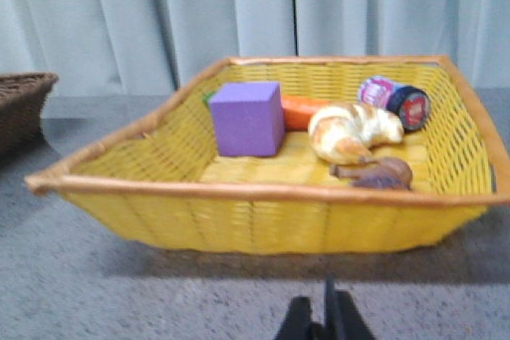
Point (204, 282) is zero inches above the work surface.
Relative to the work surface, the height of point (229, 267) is zero inches.
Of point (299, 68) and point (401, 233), point (299, 68) is higher.
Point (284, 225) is two inches above the work surface.
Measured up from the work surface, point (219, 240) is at one inch.
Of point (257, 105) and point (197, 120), point (257, 105) is higher.
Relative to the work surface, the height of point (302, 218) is two inches.
